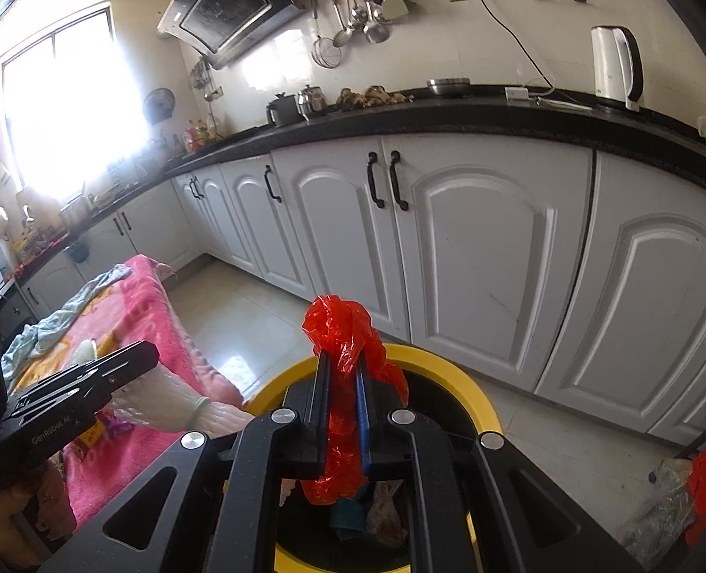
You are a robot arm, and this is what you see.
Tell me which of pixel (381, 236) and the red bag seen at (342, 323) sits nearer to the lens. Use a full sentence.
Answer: Of the two, pixel (381, 236) and the red bag seen at (342, 323), the one nearest the camera is the red bag seen at (342, 323).
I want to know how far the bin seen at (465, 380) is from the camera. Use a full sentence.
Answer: The z-distance from the camera to the bin seen at (465, 380) is 10.7 inches.
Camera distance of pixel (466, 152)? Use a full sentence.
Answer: Looking through the camera, pixel (466, 152) is about 16.4 inches away.
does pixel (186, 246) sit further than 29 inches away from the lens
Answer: Yes.
